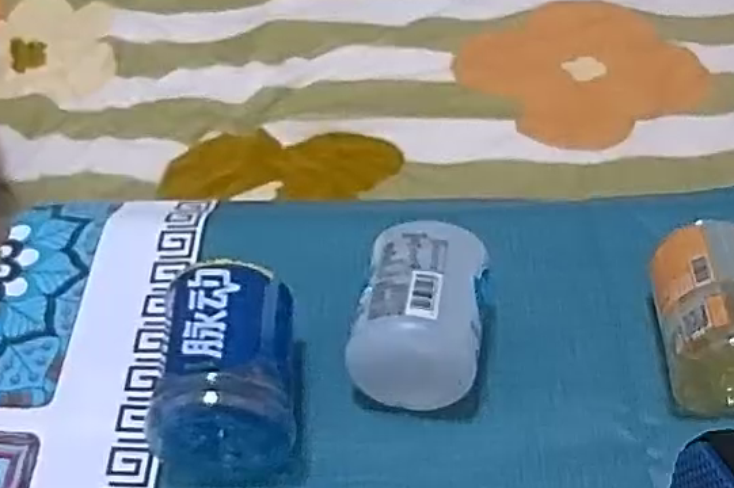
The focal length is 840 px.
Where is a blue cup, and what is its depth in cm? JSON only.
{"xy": [229, 373], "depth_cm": 34.1}
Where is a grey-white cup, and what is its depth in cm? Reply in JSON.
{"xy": [419, 319], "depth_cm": 35.9}
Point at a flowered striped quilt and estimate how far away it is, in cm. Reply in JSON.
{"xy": [331, 41], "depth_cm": 97.9}
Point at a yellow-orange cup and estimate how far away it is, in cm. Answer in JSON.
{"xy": [718, 319], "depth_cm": 34.4}
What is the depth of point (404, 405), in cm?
38.4
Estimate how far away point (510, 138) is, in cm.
83.0
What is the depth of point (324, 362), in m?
0.417
